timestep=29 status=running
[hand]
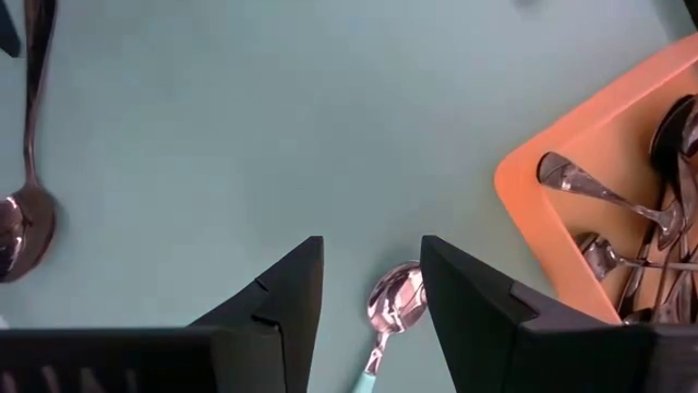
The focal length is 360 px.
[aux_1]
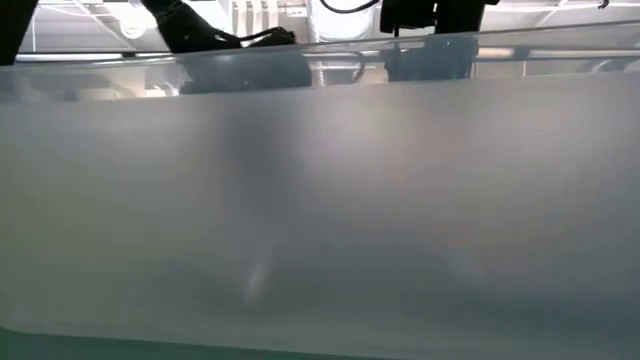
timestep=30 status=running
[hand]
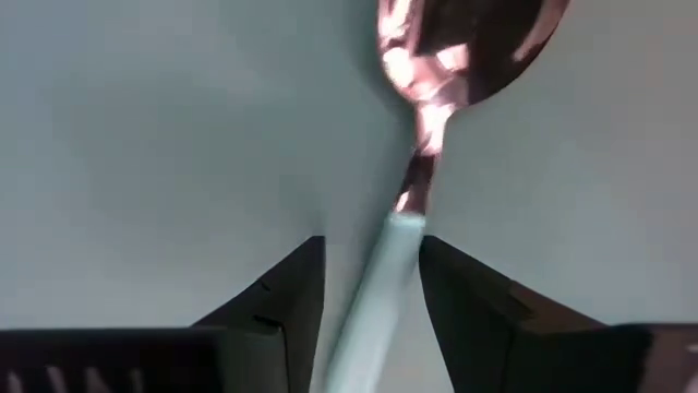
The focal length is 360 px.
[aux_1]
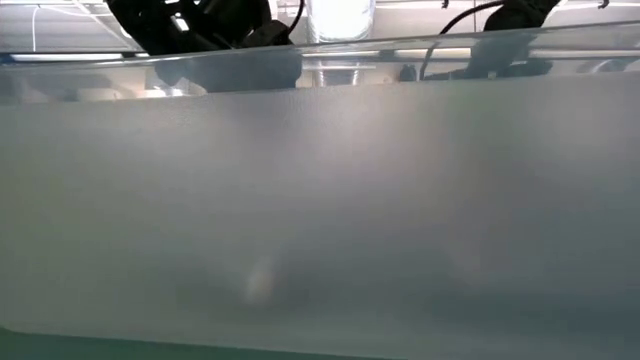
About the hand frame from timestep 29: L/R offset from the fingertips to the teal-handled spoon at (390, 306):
right by 1.7 centimeters
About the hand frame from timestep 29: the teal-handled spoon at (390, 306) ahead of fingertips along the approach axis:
9.5 centimeters
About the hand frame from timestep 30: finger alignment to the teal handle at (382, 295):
right by 0.0 centimeters, down by 1.3 centimeters
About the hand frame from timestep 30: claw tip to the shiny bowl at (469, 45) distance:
6.2 centimeters
